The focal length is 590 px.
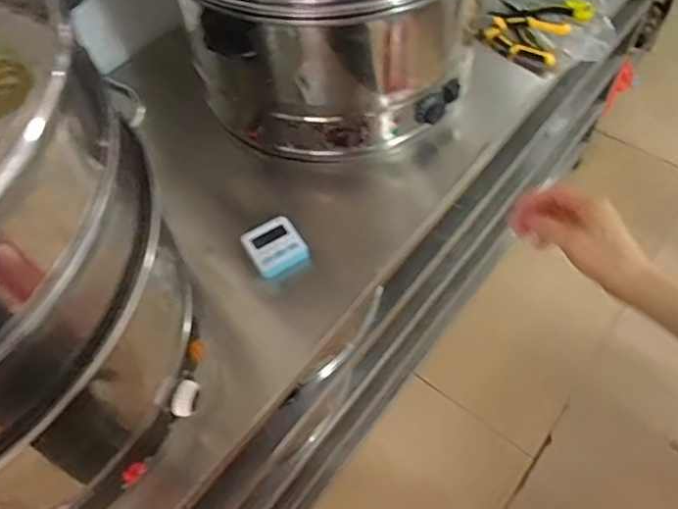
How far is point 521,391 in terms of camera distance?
1.461 m

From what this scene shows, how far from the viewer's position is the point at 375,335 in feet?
3.614

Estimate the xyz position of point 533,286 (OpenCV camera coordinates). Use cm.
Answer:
(44.5, 7.2, 137.2)

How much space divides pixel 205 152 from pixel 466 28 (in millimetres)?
566

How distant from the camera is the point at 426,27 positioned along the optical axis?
2.934ft

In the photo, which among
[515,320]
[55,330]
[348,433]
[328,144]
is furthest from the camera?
[515,320]

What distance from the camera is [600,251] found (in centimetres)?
52.5

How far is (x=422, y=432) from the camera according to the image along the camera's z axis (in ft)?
4.819

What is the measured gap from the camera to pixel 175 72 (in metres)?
1.101

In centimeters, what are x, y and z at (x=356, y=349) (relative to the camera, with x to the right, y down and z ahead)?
(3.0, 16.5, 105.6)

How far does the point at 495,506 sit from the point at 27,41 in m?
1.370

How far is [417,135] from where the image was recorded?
1002 mm

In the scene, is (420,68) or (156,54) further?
(156,54)

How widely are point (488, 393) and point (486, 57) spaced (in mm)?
802

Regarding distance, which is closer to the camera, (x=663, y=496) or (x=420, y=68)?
(x=420, y=68)

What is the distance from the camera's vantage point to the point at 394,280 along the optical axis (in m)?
1.058

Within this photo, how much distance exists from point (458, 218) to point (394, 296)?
18.3 cm

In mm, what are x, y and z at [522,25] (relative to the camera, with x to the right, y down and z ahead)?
(329, -411, 1040)

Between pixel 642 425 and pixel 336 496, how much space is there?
0.719 m

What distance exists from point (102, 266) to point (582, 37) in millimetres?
880

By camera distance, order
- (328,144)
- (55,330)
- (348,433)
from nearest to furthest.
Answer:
(55,330)
(328,144)
(348,433)

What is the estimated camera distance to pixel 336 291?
1.341m

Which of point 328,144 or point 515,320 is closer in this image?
point 328,144
